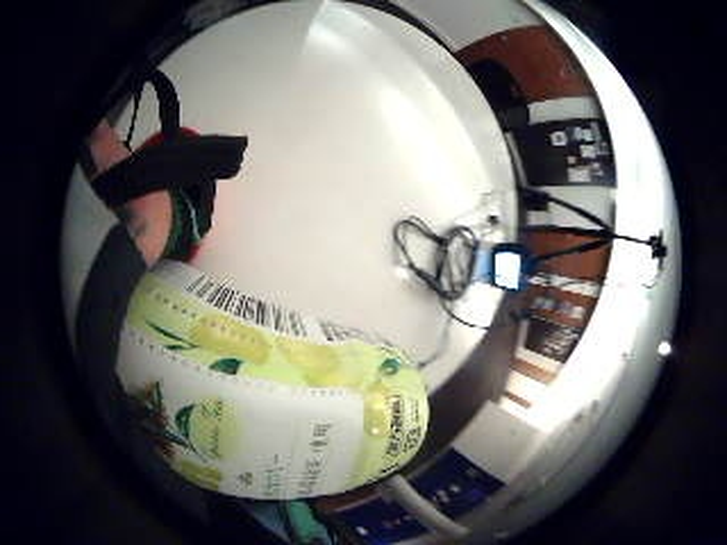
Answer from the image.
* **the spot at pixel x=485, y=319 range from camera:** 51 centimeters
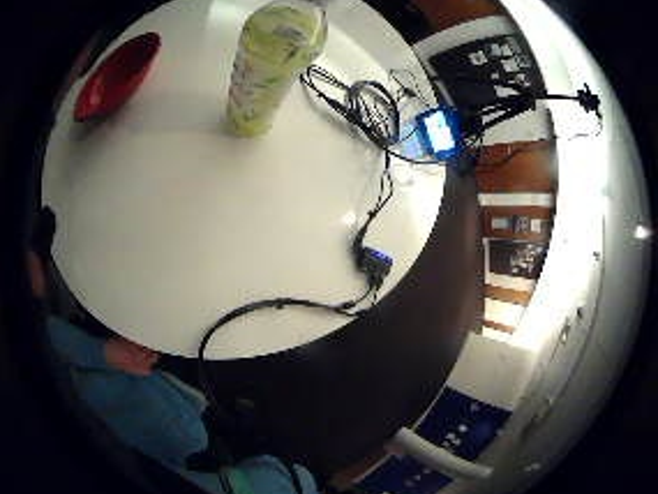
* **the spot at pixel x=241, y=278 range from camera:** 21 centimeters
